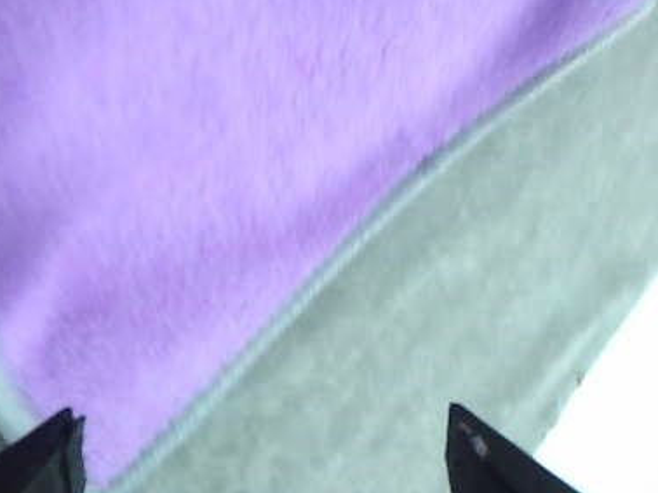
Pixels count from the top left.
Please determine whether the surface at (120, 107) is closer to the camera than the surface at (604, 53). Yes
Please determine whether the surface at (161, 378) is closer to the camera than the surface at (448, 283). Yes
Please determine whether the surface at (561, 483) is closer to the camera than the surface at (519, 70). Yes
